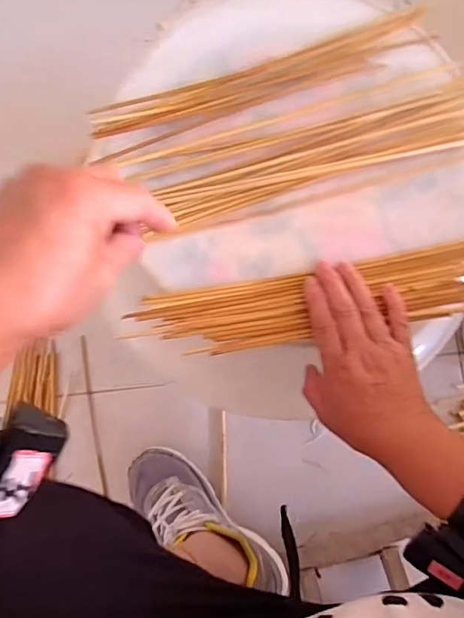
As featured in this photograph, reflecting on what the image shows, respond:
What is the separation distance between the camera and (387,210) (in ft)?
1.499

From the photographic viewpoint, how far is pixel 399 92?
1.534ft

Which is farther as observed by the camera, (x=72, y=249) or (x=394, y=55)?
(x=394, y=55)

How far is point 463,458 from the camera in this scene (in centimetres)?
36.2

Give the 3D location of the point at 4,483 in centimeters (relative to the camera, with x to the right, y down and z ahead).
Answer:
(-11.0, 8.4, 25.0)

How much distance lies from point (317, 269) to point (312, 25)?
230mm

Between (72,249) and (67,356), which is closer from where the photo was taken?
(72,249)

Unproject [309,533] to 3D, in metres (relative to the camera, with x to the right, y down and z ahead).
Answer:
(0.106, 0.307, 0.687)

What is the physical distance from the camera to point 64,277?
0.792ft

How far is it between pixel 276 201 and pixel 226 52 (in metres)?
0.147

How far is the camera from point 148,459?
686 millimetres

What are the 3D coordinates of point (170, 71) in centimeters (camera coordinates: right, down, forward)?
(-5.5, -21.4, 46.3)

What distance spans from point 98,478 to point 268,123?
1.720 ft

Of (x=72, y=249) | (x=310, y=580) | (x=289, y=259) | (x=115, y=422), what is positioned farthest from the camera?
(x=115, y=422)

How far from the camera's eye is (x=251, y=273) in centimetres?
43.7

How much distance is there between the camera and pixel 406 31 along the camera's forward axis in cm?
45.9

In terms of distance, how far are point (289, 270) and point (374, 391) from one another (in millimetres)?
123

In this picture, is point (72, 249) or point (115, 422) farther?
point (115, 422)

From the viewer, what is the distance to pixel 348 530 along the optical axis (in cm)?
67.6

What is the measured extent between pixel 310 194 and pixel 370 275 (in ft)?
0.294

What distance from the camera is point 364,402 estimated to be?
399 mm

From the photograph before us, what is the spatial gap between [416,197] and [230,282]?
189 mm

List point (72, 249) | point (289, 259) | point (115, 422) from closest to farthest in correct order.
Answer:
1. point (72, 249)
2. point (289, 259)
3. point (115, 422)
